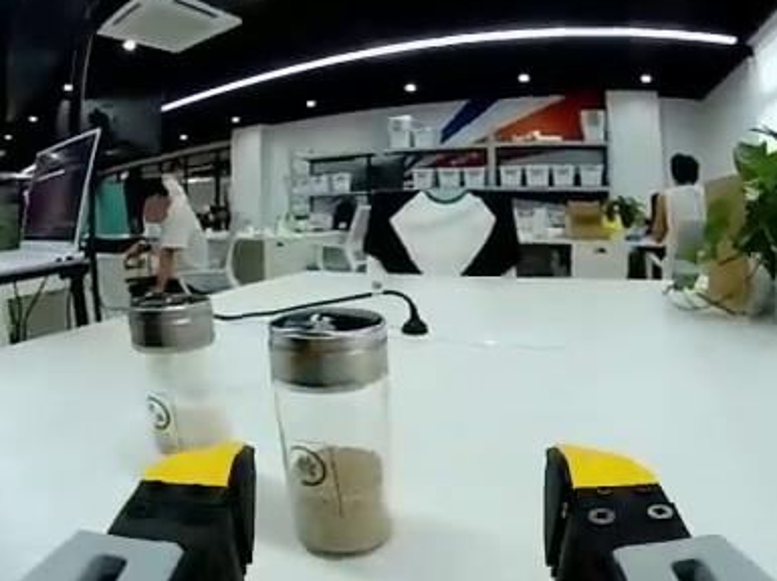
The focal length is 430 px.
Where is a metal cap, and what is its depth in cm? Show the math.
Position in the image: (329, 350)
Edges: (271, 350), (386, 350)
Span in pixels = 386 - 271 = 115 px
Physical span: about 4.8 cm
Depth = focal length * physical span / span in pixels = 430 * 4.8 / 115 = 17.9 cm
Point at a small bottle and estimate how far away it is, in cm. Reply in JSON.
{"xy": [172, 325], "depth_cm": 20.8}
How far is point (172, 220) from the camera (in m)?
2.22
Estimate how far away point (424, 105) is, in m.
5.38
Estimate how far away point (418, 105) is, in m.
5.41
